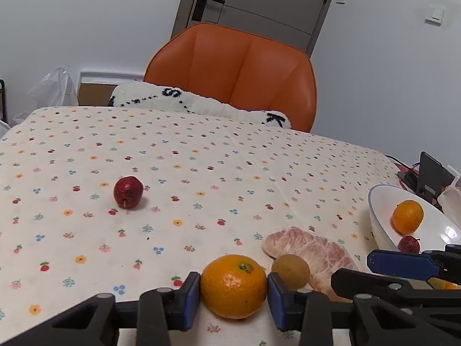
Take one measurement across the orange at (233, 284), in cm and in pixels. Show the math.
Actual size: about 3.6 cm
Endpoints: (233, 254), (233, 318)
Size in pixels = 318 - 254 = 64 px
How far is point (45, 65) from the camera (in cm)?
111.5
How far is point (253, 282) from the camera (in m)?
0.143
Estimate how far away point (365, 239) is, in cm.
27.0
